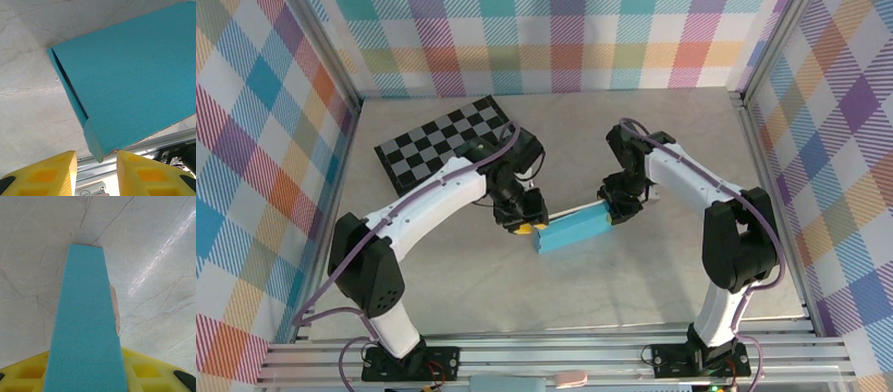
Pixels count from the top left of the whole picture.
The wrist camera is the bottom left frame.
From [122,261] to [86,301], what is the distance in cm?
7.2

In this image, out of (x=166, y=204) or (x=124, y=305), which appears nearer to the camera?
(x=166, y=204)

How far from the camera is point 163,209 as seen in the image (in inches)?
4.44

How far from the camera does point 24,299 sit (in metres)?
0.174

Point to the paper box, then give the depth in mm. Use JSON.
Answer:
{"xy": [87, 358], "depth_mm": 59}

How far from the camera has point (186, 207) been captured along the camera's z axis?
0.112m

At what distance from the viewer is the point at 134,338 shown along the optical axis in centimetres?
21.3

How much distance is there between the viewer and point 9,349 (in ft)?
0.819

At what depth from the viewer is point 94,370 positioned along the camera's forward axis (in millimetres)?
57

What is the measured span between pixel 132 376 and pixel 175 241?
0.354 ft

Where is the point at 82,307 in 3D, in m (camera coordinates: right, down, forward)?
(-0.007, 0.007, 0.077)

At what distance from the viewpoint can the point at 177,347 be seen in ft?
0.729

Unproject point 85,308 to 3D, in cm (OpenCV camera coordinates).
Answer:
(-0.6, 0.7, 7.7)

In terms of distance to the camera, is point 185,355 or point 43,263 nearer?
point 43,263

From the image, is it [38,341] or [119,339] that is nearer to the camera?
[119,339]

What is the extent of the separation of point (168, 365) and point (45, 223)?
0.120 metres

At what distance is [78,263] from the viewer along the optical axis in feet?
0.349

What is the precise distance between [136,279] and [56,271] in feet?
0.245
